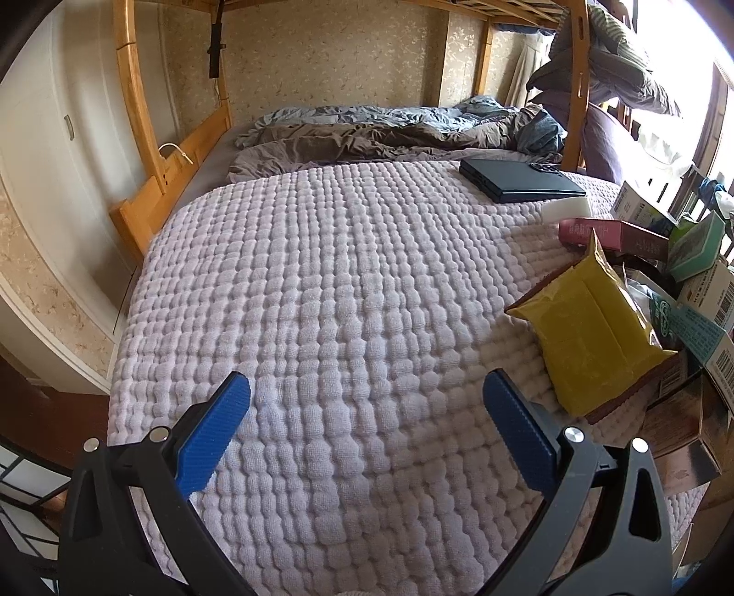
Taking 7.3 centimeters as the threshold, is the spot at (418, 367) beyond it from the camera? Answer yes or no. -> Yes
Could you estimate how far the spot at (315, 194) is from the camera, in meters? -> ~0.212 meters
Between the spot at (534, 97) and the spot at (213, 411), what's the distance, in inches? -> ~55.8 inches
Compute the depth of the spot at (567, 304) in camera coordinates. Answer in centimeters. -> ~10.5 centimeters
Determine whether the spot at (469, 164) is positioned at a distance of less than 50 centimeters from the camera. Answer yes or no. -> Yes
